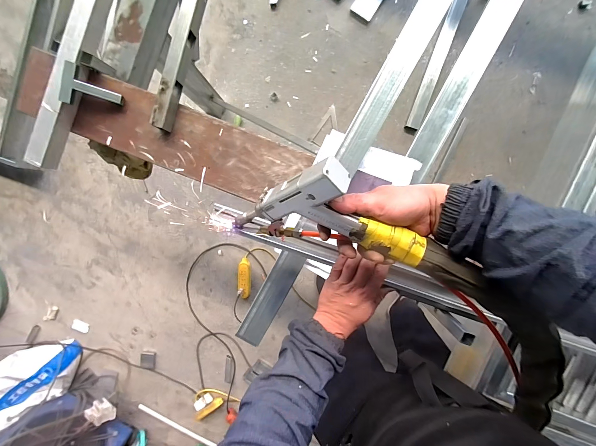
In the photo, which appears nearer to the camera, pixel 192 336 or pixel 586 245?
pixel 586 245

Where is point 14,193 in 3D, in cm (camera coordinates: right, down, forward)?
(-133.7, -13.8, 125.6)

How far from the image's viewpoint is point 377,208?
1.046ft

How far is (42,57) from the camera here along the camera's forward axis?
1.959 feet

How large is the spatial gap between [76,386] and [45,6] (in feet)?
5.74

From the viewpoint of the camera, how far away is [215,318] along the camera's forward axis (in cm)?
131.4

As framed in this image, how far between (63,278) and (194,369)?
31.47 inches

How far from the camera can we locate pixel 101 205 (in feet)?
4.15

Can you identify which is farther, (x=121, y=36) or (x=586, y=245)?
(x=121, y=36)

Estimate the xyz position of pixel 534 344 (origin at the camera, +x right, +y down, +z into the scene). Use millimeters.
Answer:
(306, 157, 346)

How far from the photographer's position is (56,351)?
50.05 inches

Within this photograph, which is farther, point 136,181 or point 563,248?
point 136,181

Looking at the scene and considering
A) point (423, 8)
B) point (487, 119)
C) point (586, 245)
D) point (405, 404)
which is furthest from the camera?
point (487, 119)

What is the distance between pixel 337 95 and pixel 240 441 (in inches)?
49.66

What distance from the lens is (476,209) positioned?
288 mm

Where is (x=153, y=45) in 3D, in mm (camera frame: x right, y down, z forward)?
(-368, -453, 678)

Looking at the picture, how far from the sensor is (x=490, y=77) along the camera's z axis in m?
1.24

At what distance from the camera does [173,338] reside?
4.334 feet

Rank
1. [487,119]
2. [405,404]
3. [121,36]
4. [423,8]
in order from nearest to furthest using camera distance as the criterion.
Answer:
[405,404]
[423,8]
[121,36]
[487,119]

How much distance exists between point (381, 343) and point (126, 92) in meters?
1.36

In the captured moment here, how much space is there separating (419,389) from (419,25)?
2.218ft

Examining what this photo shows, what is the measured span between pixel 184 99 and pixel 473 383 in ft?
4.59

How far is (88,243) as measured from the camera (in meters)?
1.31
